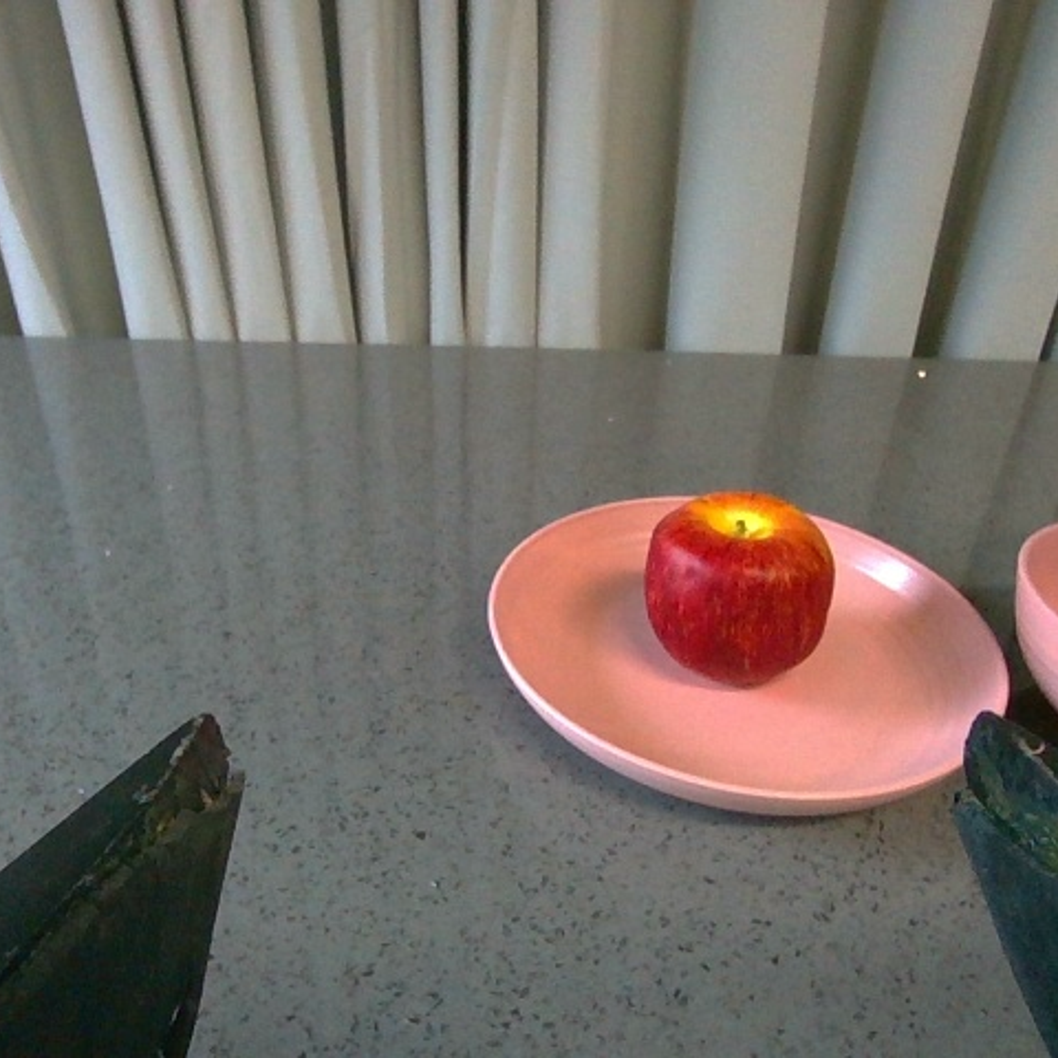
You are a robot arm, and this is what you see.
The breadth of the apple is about 0.07 meters.
